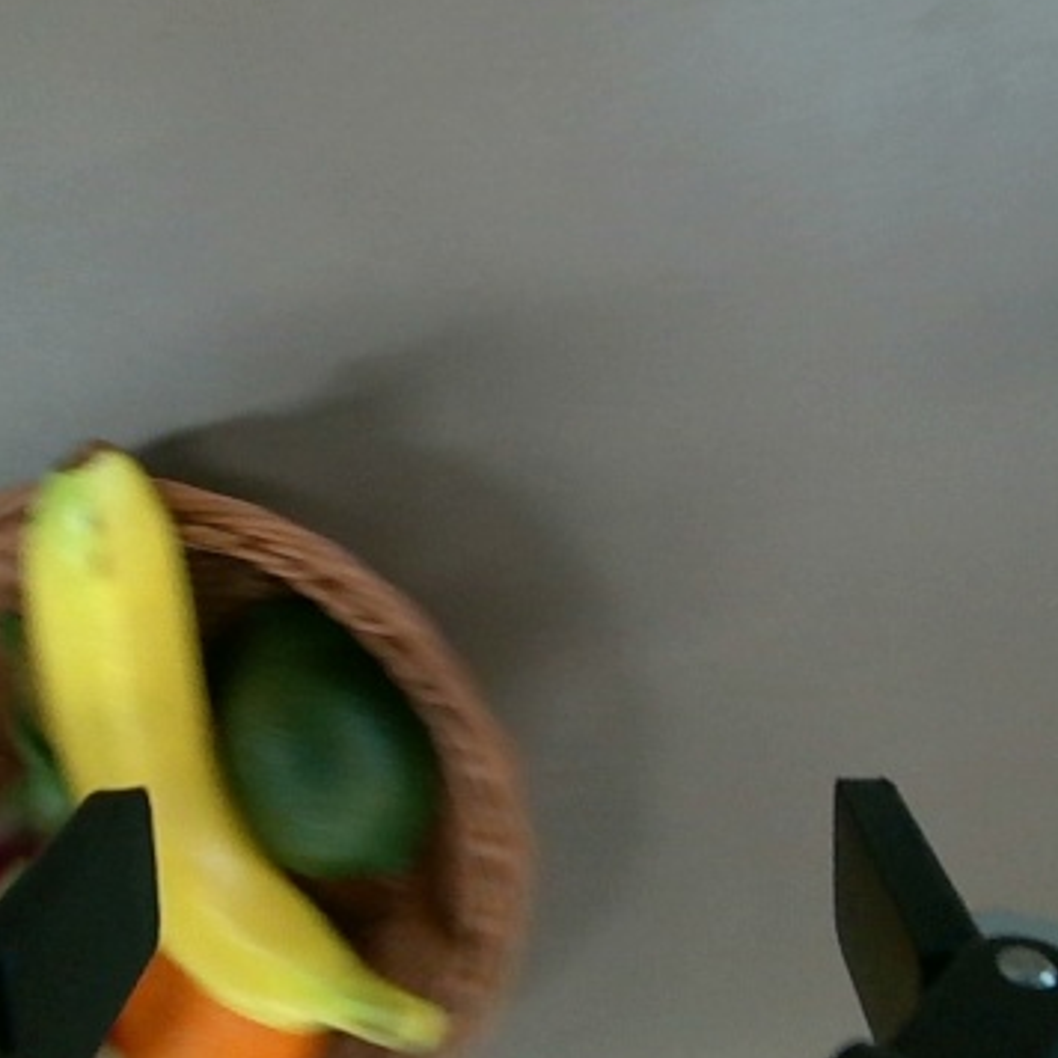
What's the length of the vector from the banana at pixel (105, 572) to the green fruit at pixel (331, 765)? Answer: 3.7 in.
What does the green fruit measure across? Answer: 2.3 in.
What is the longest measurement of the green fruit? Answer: 3.7 in.
